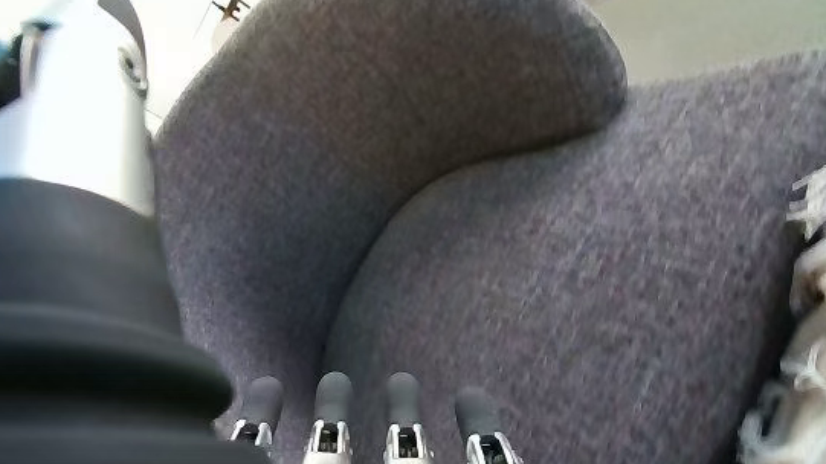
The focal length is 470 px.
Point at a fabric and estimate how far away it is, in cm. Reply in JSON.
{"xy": [597, 278], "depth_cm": 43.0}
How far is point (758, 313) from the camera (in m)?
0.359
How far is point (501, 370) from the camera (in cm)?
46.5
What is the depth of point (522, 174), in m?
0.587
